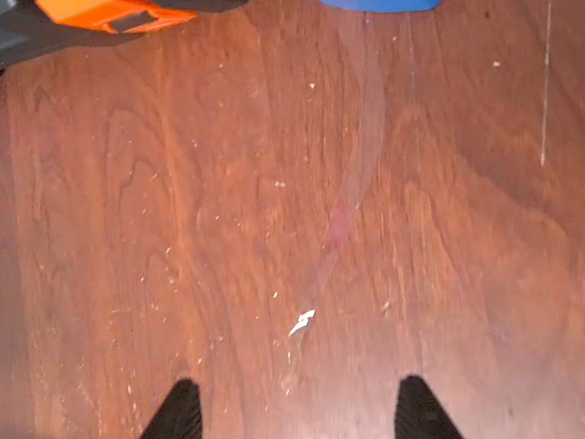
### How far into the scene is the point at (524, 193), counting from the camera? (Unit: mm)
It's roughly 141 mm from the lens.

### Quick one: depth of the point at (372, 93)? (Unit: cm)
Approximately 16.3 cm.

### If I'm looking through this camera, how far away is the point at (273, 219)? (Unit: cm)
19.5 cm or so.

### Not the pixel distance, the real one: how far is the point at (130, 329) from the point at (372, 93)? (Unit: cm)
My estimate is 17.0 cm.

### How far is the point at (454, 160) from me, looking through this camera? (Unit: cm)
I'd estimate 15.1 cm.

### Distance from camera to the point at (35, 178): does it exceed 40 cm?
No.

